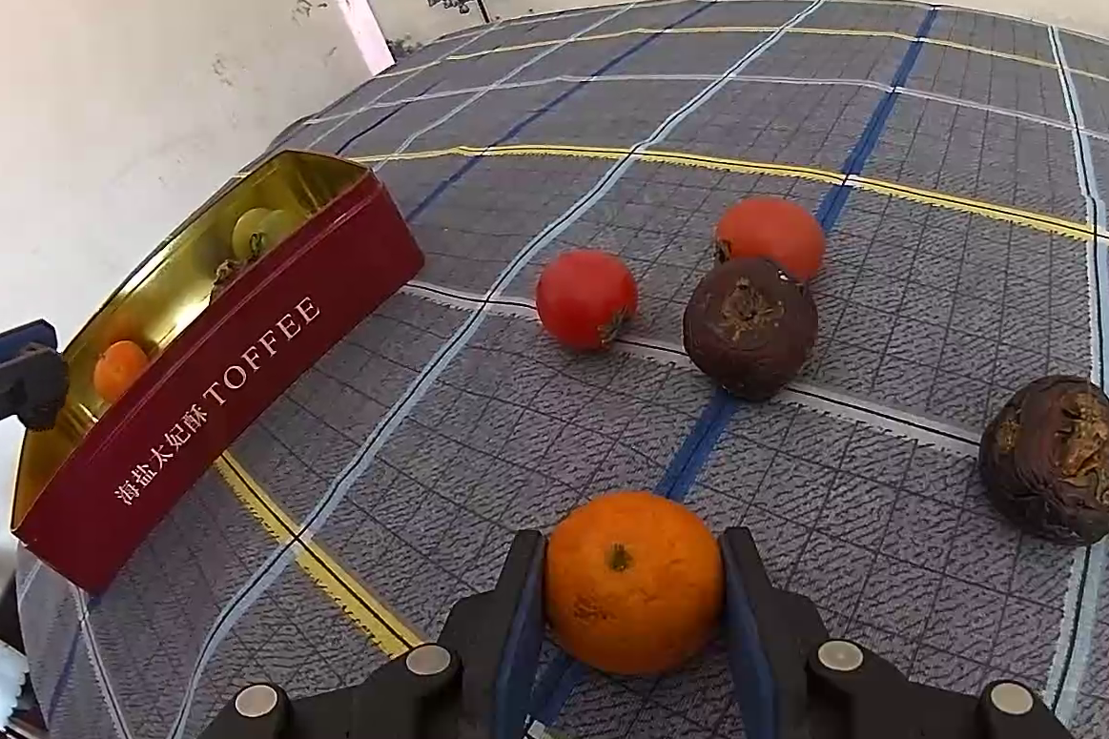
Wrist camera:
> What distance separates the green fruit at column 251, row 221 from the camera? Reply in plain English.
The distance between the lens and the green fruit at column 251, row 221 is 0.283 m.
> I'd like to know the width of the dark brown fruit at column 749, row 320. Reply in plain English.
The width of the dark brown fruit at column 749, row 320 is 0.034 m.
